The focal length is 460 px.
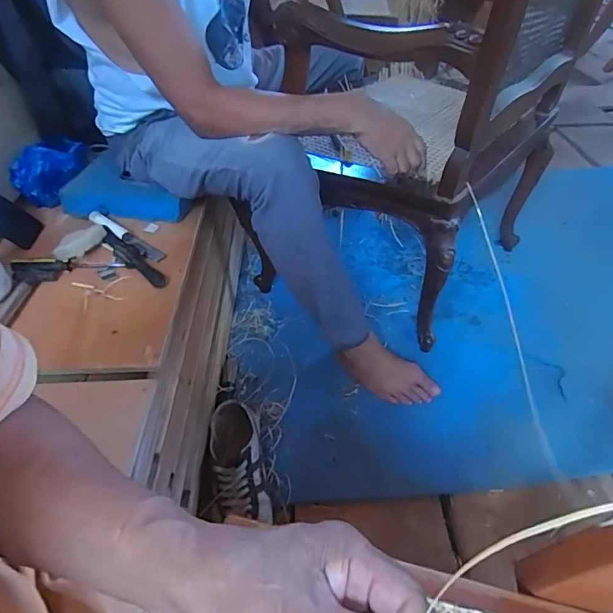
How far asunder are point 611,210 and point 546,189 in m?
0.208

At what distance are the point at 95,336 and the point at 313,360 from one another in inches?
17.04

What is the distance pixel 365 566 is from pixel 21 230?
82.7 cm

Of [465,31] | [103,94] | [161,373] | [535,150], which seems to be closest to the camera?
[465,31]

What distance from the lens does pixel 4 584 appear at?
13.10 inches

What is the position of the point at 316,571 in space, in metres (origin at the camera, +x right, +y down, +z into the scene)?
(0.006, 0.123, 0.219)

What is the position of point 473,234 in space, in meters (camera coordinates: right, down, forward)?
(0.470, -0.205, 1.217)

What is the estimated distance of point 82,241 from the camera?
80.6cm

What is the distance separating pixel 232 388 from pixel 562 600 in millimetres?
650

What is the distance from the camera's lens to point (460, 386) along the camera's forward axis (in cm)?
91.6

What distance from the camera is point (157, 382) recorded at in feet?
2.135

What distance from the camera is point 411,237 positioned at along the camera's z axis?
1.290 metres

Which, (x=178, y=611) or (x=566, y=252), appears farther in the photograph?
(x=566, y=252)

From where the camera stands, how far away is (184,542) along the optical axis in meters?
0.237

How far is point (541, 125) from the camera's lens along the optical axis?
949mm

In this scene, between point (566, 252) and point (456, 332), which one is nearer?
point (456, 332)

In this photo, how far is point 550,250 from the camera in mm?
1177

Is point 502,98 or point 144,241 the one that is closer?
point 502,98

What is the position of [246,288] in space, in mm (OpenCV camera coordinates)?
(-145, -51, 1195)

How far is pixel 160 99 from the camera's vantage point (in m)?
0.782

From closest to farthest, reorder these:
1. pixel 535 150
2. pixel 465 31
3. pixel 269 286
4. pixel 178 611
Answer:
pixel 178 611, pixel 465 31, pixel 535 150, pixel 269 286

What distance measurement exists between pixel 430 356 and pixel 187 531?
83.0 cm

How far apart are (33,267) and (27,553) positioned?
1.924 feet
